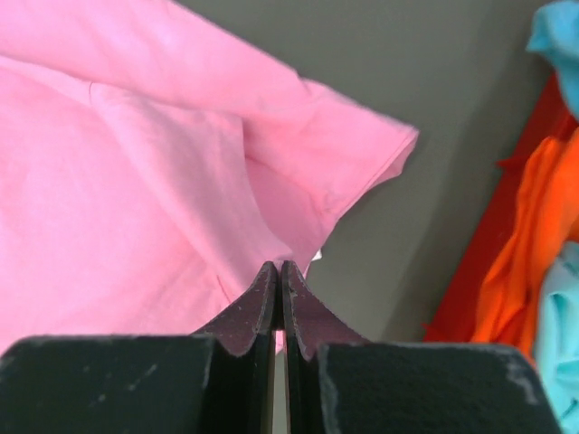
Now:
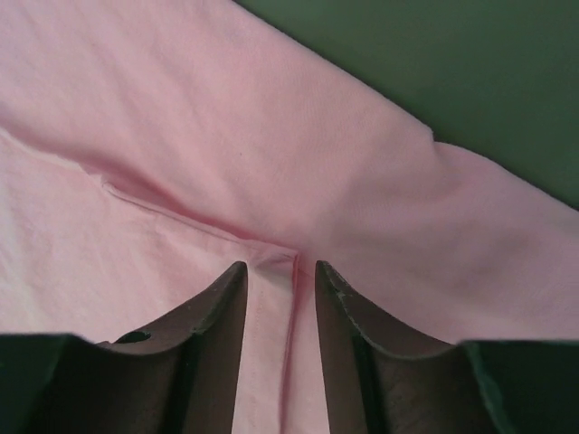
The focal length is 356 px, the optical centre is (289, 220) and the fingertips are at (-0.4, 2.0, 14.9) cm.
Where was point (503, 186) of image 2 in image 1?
[335, 98]
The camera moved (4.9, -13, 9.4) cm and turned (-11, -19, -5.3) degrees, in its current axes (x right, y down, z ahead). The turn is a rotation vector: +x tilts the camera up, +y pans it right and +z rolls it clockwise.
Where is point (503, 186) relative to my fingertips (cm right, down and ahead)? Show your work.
In image 1: (335, 98)
Lens distortion: small
With the camera's turn undone = (335, 98) rotated by (11, 19, 5.3) degrees = (495, 6)
Disparity in y = 6 - 186 = -180 px
Pixels from centre = 6 - 220 = -214 px
Depth = (focal length * move down - pixels from centre * move ahead) / disparity = (356 * (-13) - (-214) * 9.4) / (-180) = (-4628 - (-2011.6)) / (-180) = -2616.4 / (-180) = 14.5 cm
Right of the camera = (x - centre x) * depth / focal length = (503 - 289) * 14.5 / 356 = 8.7 cm
Down from the camera = (y - centre y) * depth / focal length = (186 - 220) * 14.5 / 356 = -1.4 cm
From the fingertips = (right, down, depth) - fingertips = (8.7, -1.4, 14.5) - (-0.4, 2.0, 14.9) = (9.1, -3.4, -0.4) cm
Is that point where the fingertips would close? no
